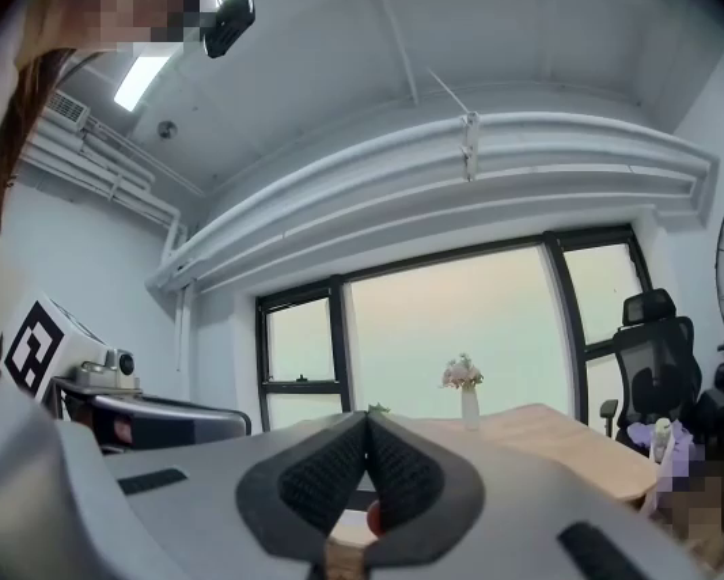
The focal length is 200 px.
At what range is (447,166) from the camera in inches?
38.52

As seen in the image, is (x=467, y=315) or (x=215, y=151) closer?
(x=467, y=315)

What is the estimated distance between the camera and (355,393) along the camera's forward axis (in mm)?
1486

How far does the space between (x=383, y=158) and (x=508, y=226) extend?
2.956 ft

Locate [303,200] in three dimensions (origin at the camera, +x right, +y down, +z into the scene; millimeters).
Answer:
(-360, -558, 1211)

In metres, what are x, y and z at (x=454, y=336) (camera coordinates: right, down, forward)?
(0.660, 0.322, 1.354)

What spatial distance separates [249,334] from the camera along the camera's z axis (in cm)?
182.9

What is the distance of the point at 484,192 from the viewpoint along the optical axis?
116.7cm

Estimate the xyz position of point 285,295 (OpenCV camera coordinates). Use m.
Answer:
(-0.733, 0.045, 1.916)

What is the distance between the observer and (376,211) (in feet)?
4.508

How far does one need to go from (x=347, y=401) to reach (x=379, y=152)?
1598 millimetres

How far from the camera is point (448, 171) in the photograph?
1.010 metres

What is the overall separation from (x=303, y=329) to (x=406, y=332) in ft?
3.056

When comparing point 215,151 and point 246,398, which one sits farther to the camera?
point 215,151

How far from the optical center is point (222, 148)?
1.796 m

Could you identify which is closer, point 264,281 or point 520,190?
point 520,190

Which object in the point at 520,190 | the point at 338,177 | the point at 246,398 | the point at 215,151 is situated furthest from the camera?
the point at 215,151

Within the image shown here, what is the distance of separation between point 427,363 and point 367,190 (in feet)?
3.960

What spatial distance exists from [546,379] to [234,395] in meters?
2.481

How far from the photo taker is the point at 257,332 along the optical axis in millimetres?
1923

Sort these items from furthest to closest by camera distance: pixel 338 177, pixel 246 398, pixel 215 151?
pixel 215 151, pixel 246 398, pixel 338 177

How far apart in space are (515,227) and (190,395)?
3181 millimetres

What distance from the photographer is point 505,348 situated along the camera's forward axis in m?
1.202
